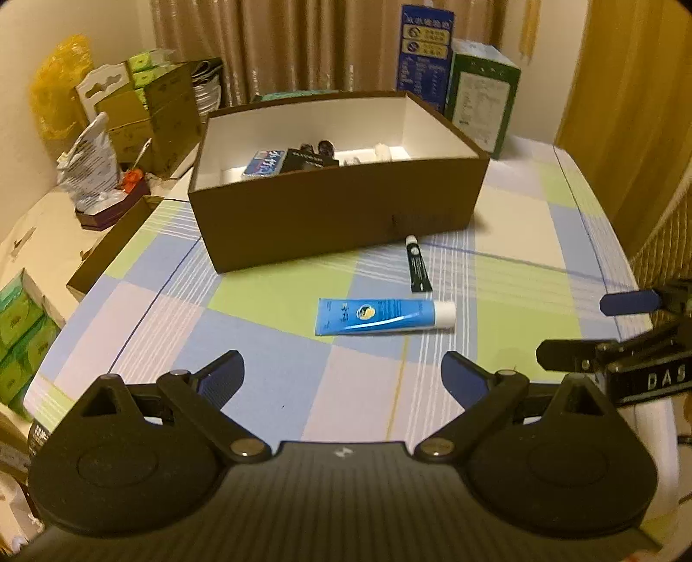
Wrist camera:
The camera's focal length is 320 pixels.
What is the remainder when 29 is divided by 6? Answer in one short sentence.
The remainder is 5.
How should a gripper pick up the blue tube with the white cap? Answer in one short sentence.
Grip it gently so that its contents aren't squeezed out.
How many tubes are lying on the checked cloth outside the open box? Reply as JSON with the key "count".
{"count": 2}
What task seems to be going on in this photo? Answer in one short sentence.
Small items seem to be getting moved into or out of an open cardboard box.
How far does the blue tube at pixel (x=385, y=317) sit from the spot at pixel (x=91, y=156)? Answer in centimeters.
115.8 centimeters.
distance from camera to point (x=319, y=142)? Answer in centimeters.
51.0 centimeters.
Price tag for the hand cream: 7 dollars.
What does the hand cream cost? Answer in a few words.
7 dollars
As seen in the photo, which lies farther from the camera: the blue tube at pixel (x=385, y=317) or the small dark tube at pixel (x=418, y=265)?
The small dark tube.
